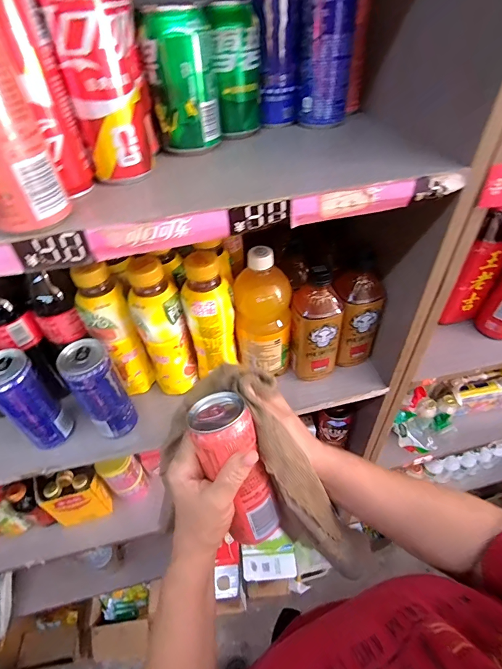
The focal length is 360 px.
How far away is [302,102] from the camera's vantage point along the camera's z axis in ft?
1.342

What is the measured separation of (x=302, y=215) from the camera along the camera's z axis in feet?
1.003

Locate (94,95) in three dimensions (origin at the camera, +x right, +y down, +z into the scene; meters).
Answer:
(-0.124, -0.190, 0.282)

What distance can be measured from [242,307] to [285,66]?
0.276 meters

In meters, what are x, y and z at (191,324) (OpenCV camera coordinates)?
(-0.076, -0.012, 0.457)

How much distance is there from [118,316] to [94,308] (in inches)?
1.15

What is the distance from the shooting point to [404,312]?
1.609 feet

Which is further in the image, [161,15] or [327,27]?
[327,27]

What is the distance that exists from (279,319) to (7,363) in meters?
0.335

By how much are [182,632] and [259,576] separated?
508 millimetres

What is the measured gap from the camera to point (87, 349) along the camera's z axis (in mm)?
423

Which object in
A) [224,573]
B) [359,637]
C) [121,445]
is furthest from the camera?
[224,573]

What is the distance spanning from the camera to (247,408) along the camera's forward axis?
32.0cm

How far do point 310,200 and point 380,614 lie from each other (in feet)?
1.131

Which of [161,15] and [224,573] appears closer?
[161,15]

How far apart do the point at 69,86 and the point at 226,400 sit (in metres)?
0.284

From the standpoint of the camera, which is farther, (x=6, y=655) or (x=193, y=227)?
(x=6, y=655)

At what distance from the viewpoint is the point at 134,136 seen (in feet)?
0.992

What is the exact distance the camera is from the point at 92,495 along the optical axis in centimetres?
66.0

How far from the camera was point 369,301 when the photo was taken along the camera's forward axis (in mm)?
481

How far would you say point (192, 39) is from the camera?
31.5 cm

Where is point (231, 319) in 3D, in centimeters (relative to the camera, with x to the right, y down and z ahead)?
(-2.5, -1.9, 46.0)

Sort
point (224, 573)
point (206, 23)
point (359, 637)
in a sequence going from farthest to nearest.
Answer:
point (224, 573), point (206, 23), point (359, 637)
